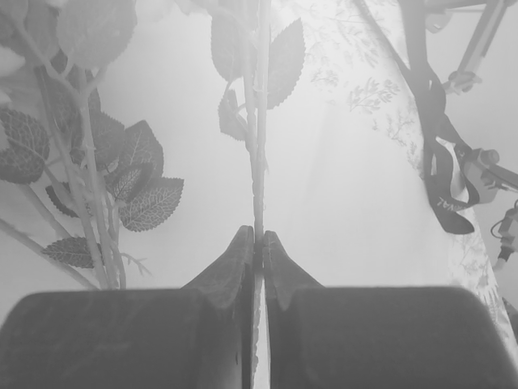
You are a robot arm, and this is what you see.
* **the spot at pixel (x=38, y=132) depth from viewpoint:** 13.5 cm
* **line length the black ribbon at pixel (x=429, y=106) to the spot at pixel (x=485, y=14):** 16.2 cm
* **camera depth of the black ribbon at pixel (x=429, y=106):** 39.8 cm
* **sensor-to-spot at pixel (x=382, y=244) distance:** 32.9 cm
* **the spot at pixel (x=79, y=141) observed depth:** 15.4 cm
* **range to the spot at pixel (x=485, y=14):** 42.5 cm
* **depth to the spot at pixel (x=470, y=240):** 44.6 cm
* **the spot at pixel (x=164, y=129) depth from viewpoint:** 21.0 cm
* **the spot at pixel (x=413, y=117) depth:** 39.5 cm
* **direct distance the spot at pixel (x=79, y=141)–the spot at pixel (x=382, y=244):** 29.0 cm
